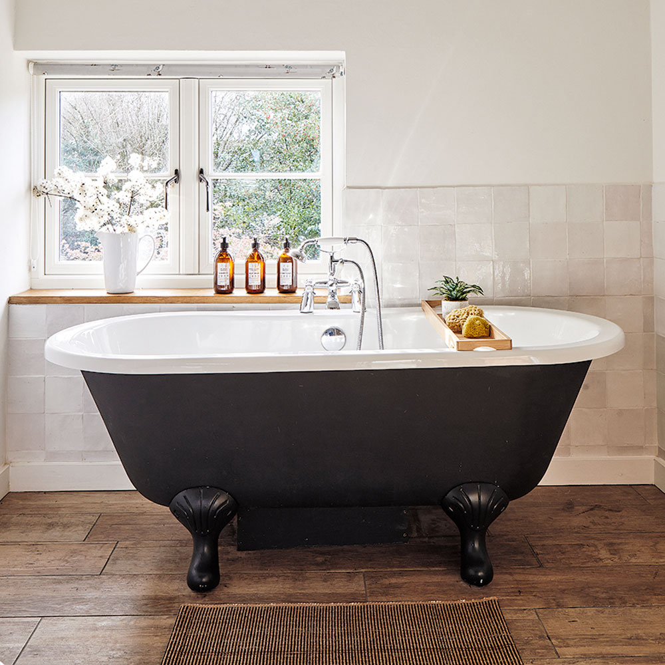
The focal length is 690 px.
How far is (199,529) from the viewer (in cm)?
202

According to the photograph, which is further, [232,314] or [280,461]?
[232,314]

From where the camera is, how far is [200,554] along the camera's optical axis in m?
2.03

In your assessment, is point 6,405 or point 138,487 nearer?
point 138,487

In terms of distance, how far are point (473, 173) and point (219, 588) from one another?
72.7 inches

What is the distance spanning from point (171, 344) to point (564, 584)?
1.56 metres

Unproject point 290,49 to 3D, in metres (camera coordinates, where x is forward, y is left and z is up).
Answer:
(2.79, 0.17, 1.14)

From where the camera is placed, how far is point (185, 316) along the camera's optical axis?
2.62 m

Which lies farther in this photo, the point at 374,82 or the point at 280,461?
the point at 374,82

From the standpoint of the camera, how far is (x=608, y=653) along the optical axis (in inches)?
67.6

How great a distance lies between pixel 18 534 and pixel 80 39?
6.29 ft

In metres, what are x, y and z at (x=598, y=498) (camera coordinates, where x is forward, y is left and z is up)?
(2.72, -1.05, -0.65)

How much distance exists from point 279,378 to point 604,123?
6.03 feet

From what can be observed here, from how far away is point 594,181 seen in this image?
2.82 metres

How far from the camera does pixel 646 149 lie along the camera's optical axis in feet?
9.23

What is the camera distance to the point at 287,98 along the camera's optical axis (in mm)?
3102

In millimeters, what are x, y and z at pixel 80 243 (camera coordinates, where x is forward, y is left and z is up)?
(3102, 1127, 398)

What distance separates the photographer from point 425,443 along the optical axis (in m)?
1.96

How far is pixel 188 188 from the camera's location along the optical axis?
309 centimetres

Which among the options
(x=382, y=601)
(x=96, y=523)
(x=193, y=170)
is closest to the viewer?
(x=382, y=601)

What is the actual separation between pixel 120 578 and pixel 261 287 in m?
1.31

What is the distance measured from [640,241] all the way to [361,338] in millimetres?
1261

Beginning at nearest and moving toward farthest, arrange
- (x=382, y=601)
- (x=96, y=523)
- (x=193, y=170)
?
(x=382, y=601) → (x=96, y=523) → (x=193, y=170)
